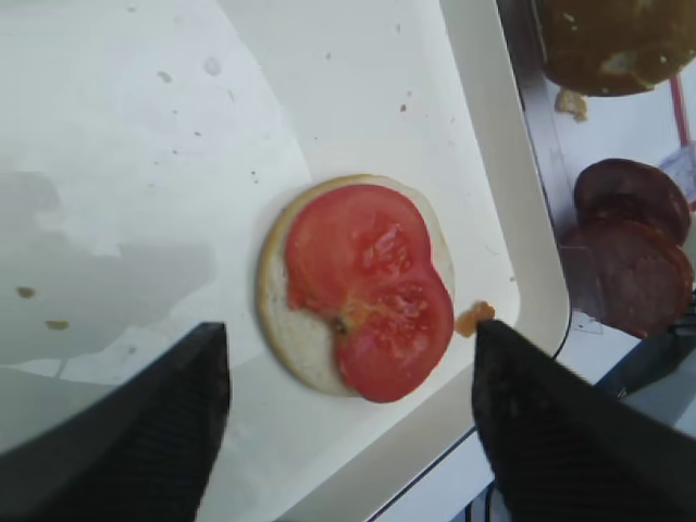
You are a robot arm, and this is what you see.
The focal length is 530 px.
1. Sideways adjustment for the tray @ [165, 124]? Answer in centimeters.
left 6.3
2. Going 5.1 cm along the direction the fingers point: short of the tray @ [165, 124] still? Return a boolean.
true
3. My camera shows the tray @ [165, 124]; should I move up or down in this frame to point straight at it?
up
